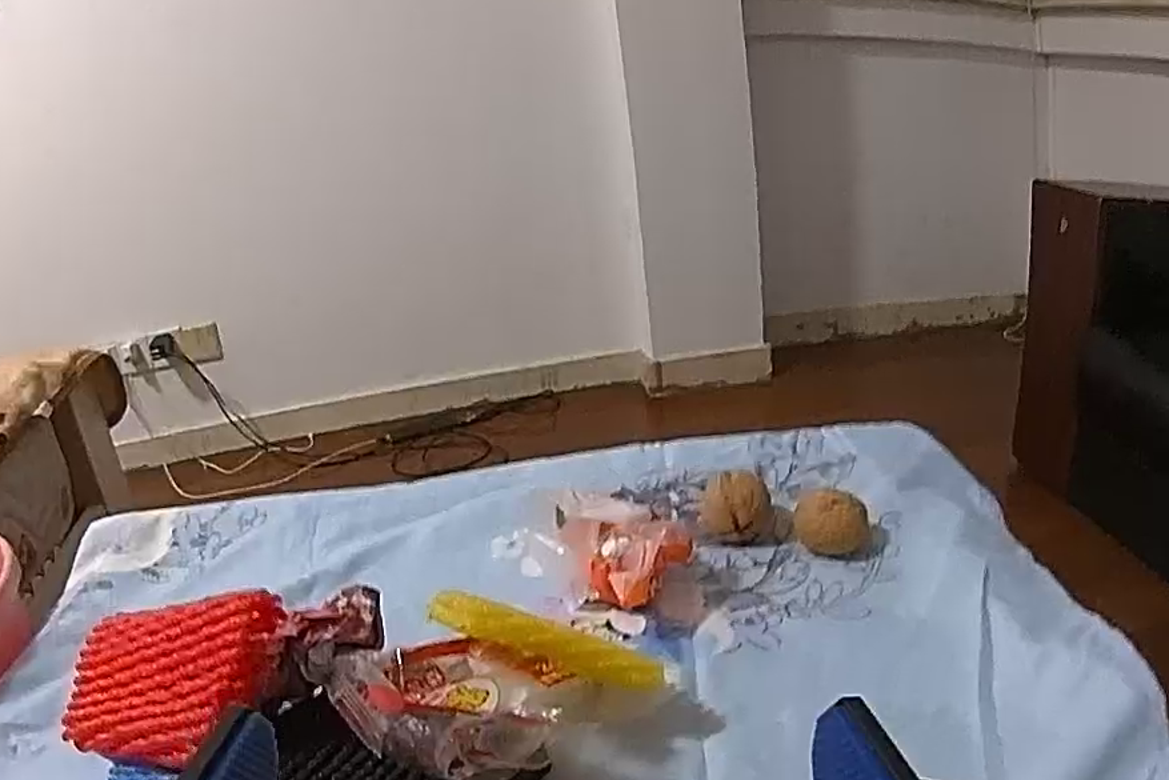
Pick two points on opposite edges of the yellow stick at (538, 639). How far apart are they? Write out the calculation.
Physical size ≈ 8.8 cm
Endpoints: (431, 599), (662, 685)
Apparent size = √((662 - 431)² + (685 - 599)²) = 246 px
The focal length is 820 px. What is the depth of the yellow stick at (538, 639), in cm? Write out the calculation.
Distance from the camera = focal length · physical size / apparent size = 820 · 8.8 / 246 = 29.3 cm
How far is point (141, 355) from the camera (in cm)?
173.0
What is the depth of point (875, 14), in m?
1.670
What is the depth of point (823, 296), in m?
2.023
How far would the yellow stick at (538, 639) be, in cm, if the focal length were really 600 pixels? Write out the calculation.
Distance from the camera = focal length · physical size / apparent size = 600 · 8.8 / 246 = 21.5 cm
